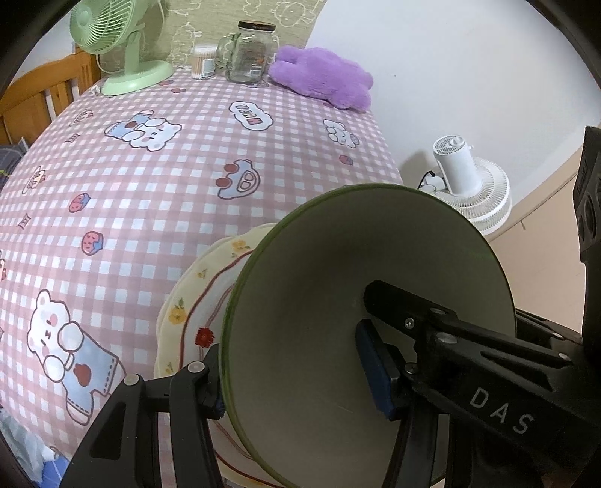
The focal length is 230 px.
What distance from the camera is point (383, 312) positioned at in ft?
0.339

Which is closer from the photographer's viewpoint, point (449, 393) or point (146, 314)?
point (449, 393)

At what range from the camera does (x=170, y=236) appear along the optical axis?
0.187 m

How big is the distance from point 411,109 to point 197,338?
2.272 feet

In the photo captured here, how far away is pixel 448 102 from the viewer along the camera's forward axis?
17.04 inches

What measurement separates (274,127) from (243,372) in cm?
33.8

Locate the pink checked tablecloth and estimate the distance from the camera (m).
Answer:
[149, 187], 0.199 m

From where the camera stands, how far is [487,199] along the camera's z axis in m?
0.434

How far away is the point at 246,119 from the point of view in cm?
29.2

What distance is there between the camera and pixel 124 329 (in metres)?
0.140

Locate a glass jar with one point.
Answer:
[251, 53]

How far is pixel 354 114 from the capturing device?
42.1cm

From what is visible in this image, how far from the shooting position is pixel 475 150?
1.833 feet

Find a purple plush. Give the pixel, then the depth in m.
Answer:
(323, 77), 0.350 m

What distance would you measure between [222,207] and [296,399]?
0.190 m

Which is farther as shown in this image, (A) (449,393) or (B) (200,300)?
(B) (200,300)

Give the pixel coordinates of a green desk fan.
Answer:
[132, 56]

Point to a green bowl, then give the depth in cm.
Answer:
(319,338), 10.6 cm

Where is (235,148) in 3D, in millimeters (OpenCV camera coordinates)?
(-86, -145, 260)

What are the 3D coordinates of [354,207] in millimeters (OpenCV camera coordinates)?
(20, -21, 87)

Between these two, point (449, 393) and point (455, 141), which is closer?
point (449, 393)

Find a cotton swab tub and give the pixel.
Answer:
[204,62]

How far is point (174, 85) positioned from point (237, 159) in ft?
0.920
